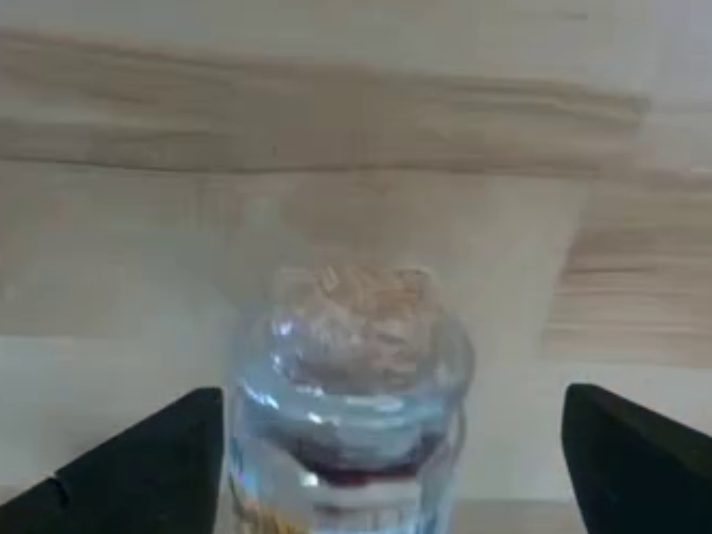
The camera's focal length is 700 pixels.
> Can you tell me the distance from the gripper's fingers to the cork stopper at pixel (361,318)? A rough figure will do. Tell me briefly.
2 cm in a straight line.
